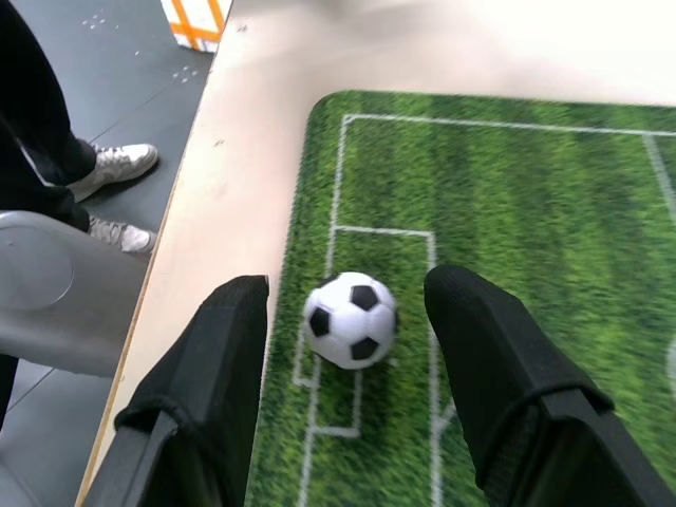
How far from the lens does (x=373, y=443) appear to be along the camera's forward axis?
101 millimetres

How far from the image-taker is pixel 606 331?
11.0 cm

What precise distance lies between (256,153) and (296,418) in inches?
3.52

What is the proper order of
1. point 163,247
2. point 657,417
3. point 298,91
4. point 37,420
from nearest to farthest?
point 657,417 → point 163,247 → point 298,91 → point 37,420

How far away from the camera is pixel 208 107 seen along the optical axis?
15.9 centimetres

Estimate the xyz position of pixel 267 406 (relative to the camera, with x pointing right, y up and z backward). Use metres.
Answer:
(-0.016, -0.039, -0.106)

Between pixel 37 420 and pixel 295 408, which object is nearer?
pixel 295 408

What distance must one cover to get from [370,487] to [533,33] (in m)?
0.181

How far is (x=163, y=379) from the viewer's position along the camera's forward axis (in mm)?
61

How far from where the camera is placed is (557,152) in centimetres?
13.9

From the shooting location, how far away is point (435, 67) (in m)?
0.164

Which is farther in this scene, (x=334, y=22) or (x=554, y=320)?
(x=334, y=22)

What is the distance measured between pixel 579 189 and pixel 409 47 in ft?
0.291

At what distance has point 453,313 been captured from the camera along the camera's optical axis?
0.085 meters

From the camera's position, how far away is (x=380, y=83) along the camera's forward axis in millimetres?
161

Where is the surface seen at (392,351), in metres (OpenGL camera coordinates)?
(0.016, -0.026, -0.111)

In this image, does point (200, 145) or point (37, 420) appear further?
point (37, 420)

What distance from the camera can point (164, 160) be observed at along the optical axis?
106.1 centimetres

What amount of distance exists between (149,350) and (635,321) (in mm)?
133

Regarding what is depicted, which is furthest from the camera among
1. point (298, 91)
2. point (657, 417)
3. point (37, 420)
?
point (37, 420)

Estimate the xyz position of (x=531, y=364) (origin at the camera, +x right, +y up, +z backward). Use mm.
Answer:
(30, -17, -62)

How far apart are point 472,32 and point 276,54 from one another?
83 millimetres

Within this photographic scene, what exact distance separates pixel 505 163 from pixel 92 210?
1.080 meters
